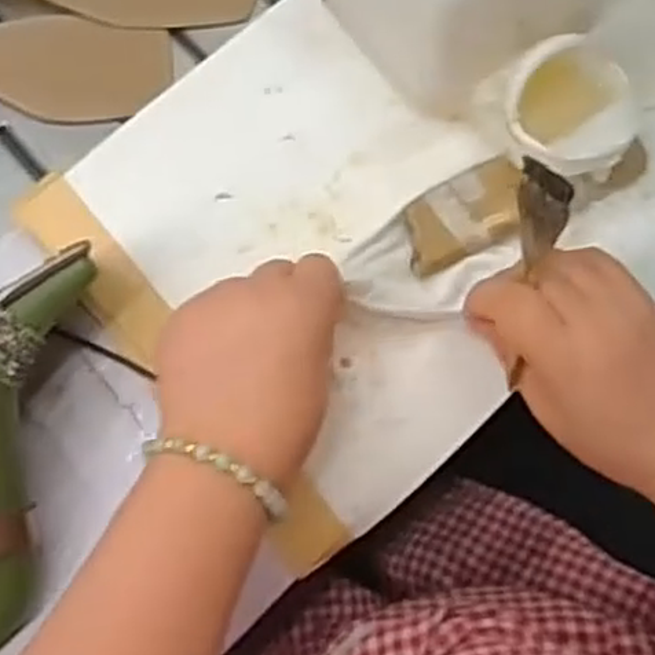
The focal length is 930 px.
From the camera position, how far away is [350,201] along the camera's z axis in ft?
1.69

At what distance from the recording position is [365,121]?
1.717 feet

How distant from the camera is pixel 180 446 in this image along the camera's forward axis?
39.9cm

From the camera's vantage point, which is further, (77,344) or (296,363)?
(77,344)

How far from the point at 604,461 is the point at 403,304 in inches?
4.92

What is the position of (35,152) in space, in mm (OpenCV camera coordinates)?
(-189, -114, 595)

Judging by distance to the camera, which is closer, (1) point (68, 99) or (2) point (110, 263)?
(2) point (110, 263)

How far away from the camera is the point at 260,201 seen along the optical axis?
0.52 meters

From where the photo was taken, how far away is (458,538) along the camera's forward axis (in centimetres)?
64.0

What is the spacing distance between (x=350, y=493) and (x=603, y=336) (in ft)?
0.51

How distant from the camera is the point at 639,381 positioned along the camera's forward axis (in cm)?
41.8

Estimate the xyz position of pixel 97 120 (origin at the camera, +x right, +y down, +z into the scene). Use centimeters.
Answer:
(-15.2, -13.7, 60.3)

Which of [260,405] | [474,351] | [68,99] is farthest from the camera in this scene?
[68,99]

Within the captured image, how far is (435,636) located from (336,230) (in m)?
0.21

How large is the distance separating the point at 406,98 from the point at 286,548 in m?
0.25

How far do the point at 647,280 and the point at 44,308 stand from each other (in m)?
0.31

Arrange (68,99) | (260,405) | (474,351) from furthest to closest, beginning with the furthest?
1. (68,99)
2. (474,351)
3. (260,405)

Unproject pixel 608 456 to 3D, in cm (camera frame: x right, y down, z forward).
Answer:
(13.2, 5.9, 44.2)

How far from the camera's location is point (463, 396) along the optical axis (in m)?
0.49

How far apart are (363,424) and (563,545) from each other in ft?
0.64

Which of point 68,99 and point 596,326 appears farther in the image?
point 68,99

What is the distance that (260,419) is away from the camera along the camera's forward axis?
0.41 metres

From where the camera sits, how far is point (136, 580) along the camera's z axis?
14.39 inches
